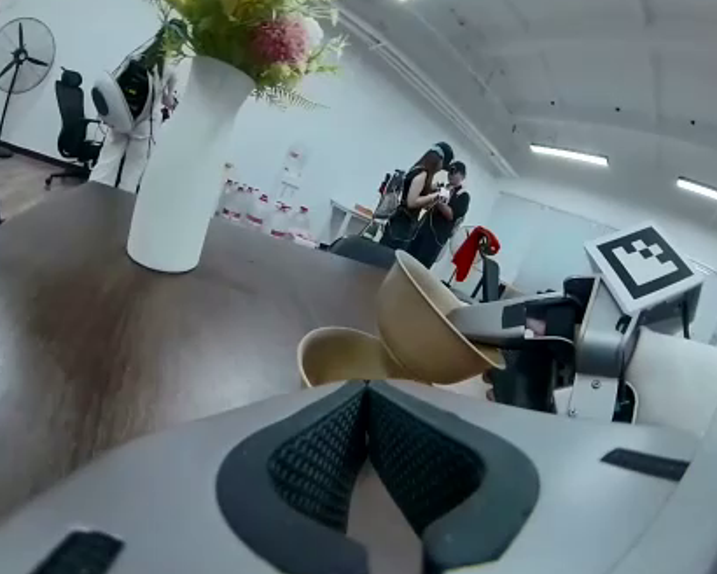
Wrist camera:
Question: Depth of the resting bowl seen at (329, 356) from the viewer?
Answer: Depth: 0.23 m.

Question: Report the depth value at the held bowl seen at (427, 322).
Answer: About 0.16 m.

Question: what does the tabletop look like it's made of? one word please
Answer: wood

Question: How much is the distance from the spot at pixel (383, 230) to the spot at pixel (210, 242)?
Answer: Around 1.65 m.

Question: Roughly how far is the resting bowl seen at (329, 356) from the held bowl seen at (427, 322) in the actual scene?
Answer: Approximately 0.10 m.

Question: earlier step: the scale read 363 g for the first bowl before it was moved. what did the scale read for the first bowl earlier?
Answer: 363 g

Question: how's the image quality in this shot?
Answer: it's a bit soft and grainy, with wide-angle distortion.

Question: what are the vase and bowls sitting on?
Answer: a dark brown table

